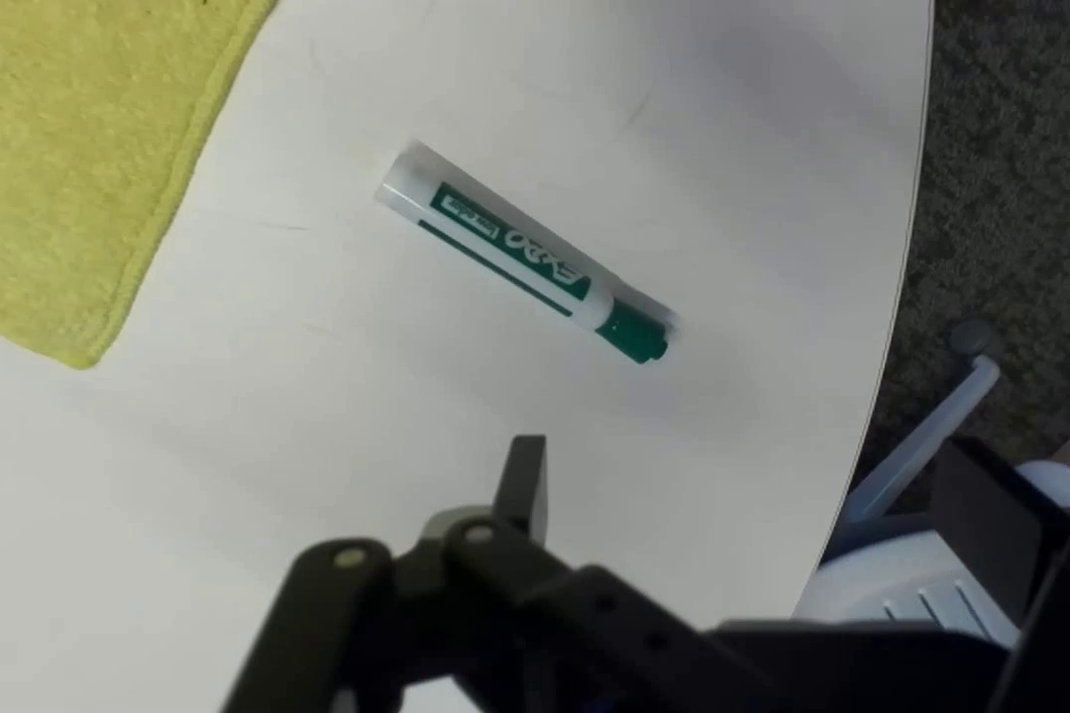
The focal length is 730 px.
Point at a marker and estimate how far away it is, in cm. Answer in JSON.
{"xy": [521, 254], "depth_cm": 25.7}
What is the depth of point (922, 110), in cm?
26.5
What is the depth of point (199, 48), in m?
0.232
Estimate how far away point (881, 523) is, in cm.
79.7
